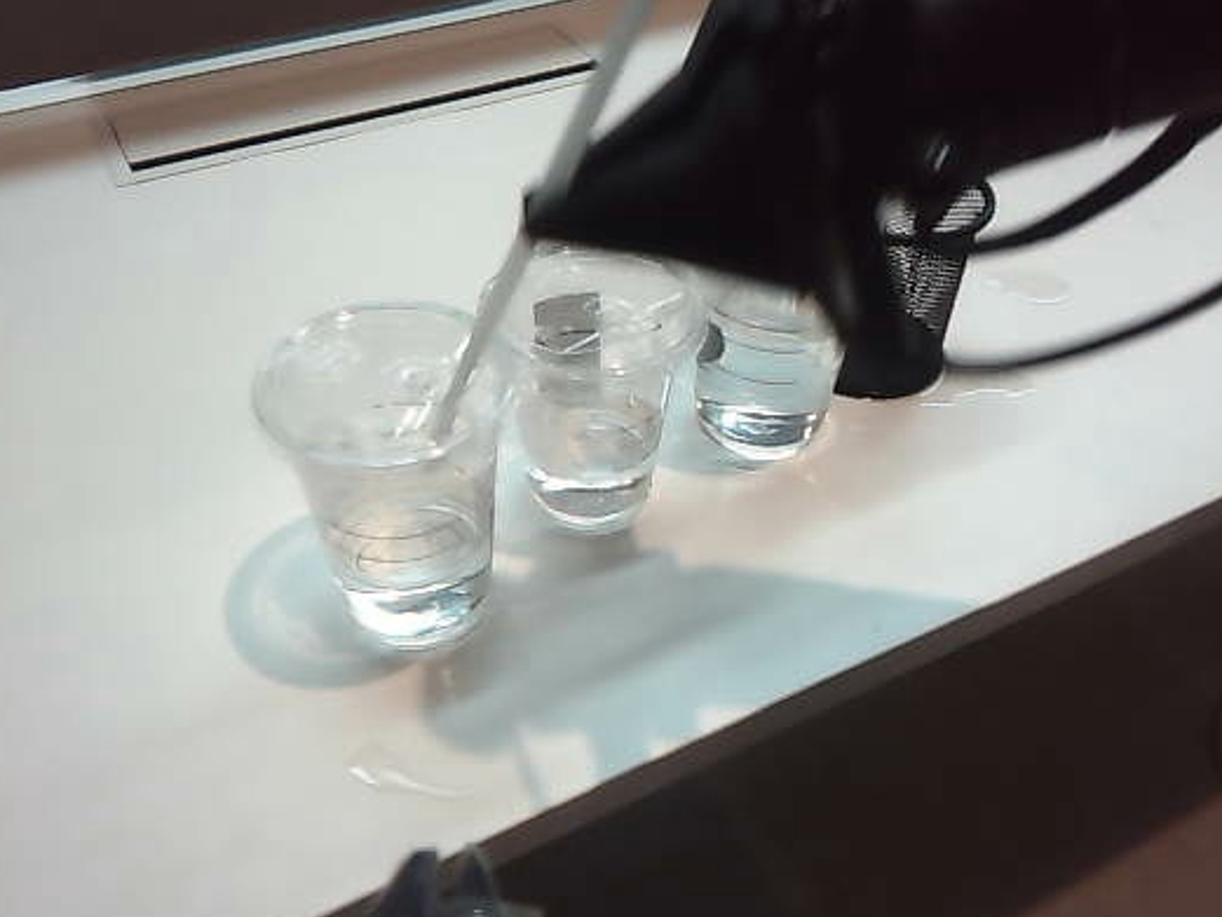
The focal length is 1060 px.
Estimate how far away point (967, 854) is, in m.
1.18
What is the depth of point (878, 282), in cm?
25.3
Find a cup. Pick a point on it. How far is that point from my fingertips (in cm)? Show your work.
Where the fingertips would meet: at (445, 893), depth ≈ 9.5 cm
Cup: at (345, 392), depth ≈ 38.5 cm
Forward = object depth − fingertip depth = 38.5 − 9.5 = 29.0 cm
Right of the fingertips ≈ -6.5 cm
Down from the fingertips ≈ -6.5 cm
Distance = √(forward² + right² + down²) = √(29.0² + (-6.5)² + (-6.5)²) = 30.4 cm
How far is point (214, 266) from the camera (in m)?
0.66
